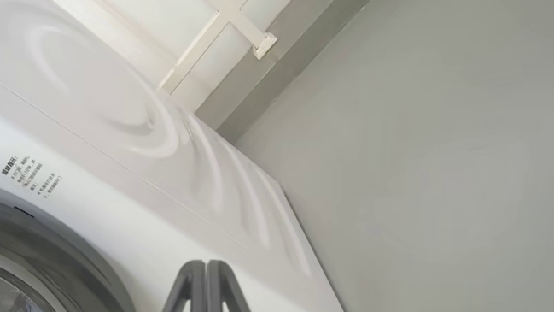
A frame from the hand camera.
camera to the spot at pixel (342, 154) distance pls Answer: 0.784 metres
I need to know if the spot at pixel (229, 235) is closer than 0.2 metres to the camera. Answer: no
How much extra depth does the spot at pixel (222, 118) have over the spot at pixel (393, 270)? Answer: 0.495 metres
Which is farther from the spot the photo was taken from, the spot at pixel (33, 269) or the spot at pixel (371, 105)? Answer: the spot at pixel (371, 105)
